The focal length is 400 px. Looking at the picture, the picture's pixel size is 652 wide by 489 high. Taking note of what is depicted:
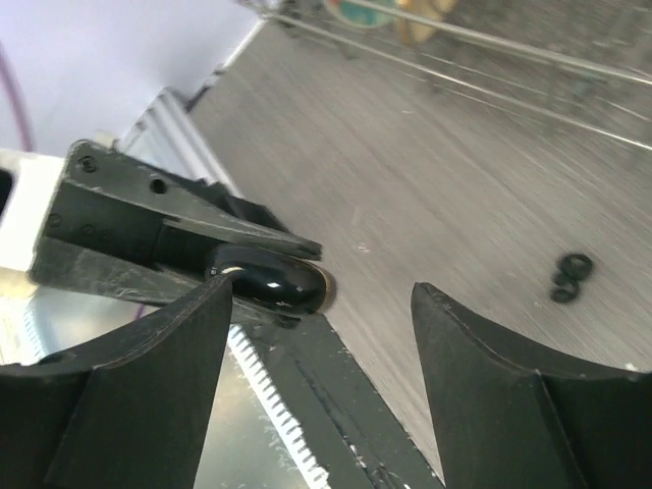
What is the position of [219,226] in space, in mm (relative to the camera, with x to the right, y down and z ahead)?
(-48, -8, 176)

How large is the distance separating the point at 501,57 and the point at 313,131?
0.716 feet

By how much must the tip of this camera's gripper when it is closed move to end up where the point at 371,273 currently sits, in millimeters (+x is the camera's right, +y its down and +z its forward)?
(50, 14, 277)

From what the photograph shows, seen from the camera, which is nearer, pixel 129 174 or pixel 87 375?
pixel 87 375

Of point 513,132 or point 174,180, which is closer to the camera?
point 174,180

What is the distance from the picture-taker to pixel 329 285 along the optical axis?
0.16 m

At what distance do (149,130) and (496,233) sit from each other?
54.0 cm

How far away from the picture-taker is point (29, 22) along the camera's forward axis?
0.47 m

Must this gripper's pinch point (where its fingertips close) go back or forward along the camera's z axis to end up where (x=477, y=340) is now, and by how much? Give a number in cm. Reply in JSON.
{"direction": "back", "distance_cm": 6.0}

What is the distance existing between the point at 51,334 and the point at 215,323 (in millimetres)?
712

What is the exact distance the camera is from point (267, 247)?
6.72 inches

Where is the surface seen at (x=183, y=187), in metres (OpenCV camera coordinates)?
(-0.068, -0.026, 0.188)

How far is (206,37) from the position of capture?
0.60 m

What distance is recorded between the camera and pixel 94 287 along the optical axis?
18.0 cm

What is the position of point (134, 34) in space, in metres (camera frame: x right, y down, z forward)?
(-0.264, -0.288, 0.541)

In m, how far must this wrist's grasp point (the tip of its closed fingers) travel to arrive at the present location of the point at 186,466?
0.07

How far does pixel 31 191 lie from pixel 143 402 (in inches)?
6.36

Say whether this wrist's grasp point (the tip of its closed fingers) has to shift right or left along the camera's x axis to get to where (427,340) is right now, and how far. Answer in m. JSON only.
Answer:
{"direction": "right", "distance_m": 0.035}

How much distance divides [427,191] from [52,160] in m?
0.32

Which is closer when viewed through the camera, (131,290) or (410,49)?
(131,290)

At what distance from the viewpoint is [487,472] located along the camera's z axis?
0.08 meters

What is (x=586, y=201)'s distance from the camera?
34.3 centimetres

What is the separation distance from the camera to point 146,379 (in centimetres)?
8.1

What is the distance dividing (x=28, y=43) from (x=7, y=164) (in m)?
0.42

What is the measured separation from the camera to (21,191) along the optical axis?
0.19m

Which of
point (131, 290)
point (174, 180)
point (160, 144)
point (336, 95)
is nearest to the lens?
point (131, 290)

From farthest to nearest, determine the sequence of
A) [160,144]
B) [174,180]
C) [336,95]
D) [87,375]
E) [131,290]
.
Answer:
1. [160,144]
2. [336,95]
3. [174,180]
4. [131,290]
5. [87,375]
